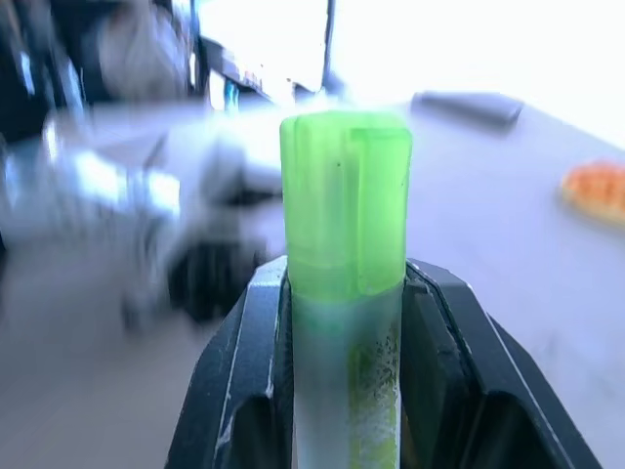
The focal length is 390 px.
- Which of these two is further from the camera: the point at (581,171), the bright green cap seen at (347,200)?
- the point at (581,171)
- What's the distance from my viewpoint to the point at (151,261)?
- roughly 26.5 cm
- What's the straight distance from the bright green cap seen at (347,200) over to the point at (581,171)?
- roughly 57.5 cm
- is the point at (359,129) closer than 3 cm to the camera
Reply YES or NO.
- NO
